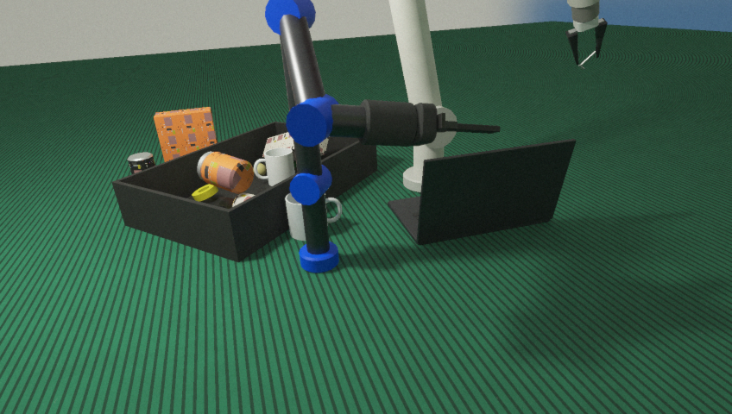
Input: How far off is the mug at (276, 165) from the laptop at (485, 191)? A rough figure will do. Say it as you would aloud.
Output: Sixty-two centimetres
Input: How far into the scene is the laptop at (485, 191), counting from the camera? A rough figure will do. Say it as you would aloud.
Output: Ninety-seven centimetres
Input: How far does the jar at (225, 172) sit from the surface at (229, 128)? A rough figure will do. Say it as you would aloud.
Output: Ninety-six centimetres
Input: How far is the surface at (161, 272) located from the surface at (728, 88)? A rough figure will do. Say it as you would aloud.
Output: Two hundred fifty-nine centimetres
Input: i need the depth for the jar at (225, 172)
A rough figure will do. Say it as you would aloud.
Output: One hundred ten centimetres
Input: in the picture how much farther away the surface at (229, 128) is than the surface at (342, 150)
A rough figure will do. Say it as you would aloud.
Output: Seventy-four centimetres
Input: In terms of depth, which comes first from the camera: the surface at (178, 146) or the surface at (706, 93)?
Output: The surface at (178, 146)
